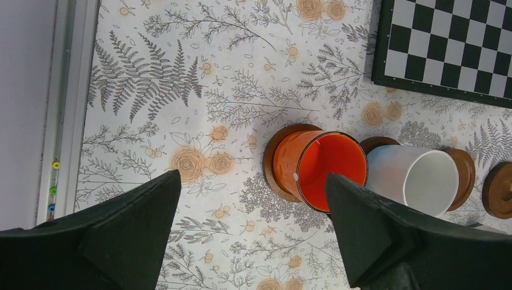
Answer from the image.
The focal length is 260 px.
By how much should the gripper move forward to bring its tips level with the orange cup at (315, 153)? about 14.2 centimeters
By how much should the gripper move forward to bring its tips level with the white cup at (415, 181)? about 12.2 centimeters
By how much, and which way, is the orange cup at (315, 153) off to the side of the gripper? right by 8.2 centimeters
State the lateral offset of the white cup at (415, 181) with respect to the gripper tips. right by 23.2 centimeters
